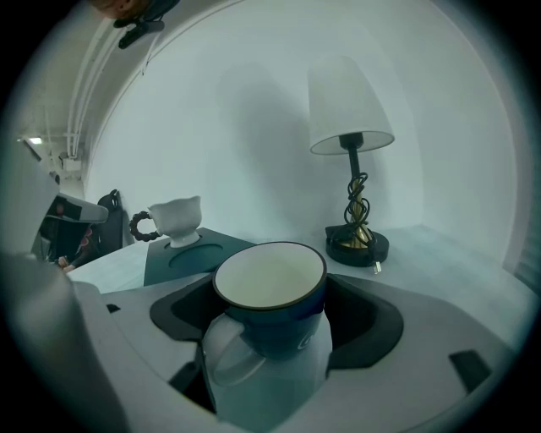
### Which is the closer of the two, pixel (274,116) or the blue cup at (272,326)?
That would be the blue cup at (272,326).

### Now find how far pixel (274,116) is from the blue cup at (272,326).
Somewhere around 16.1 inches.

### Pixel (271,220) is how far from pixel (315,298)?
Roughly 11.5 inches in a straight line.

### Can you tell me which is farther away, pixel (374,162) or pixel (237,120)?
My answer is pixel (237,120).

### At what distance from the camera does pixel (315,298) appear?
It's about 3.0 inches away.

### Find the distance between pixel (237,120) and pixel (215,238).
roughly 13.3 inches

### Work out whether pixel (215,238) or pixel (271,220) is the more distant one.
Pixel (271,220), it's more distant.

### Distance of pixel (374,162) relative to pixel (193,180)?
Just about 21.7 inches.

